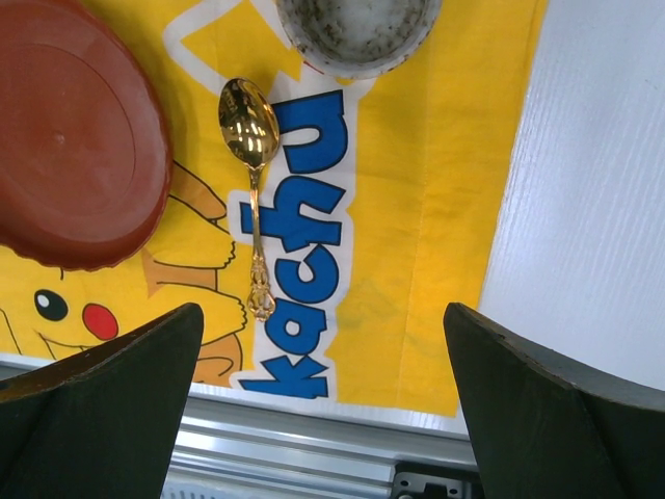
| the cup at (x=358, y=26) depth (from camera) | 8 in |
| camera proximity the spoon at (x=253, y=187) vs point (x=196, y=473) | the spoon at (x=253, y=187) |
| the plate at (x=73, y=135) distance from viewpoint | 10 in |
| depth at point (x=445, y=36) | 8 in |
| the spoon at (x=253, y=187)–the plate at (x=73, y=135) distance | 5 in |
